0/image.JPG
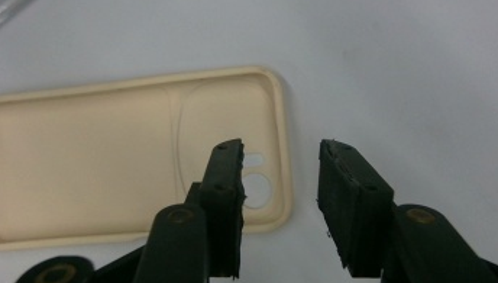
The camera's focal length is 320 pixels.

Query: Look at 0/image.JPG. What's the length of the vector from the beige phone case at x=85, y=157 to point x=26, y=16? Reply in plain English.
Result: 8.6 centimeters or so.
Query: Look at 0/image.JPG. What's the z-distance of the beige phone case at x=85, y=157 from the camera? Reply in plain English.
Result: Around 16.9 centimeters.
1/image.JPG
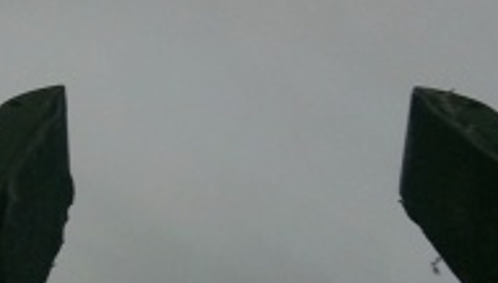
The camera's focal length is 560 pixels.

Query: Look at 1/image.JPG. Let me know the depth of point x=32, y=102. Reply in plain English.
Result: Approximately 8.9 centimeters.
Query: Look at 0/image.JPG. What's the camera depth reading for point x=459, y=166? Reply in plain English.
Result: Around 15.3 centimeters.
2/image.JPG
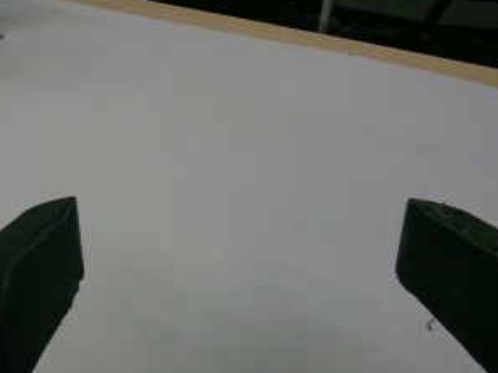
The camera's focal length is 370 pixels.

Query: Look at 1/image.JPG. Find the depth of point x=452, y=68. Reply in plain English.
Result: I'd estimate 27.8 centimeters.
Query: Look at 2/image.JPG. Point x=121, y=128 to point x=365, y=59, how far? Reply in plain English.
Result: About 24.9 centimeters.
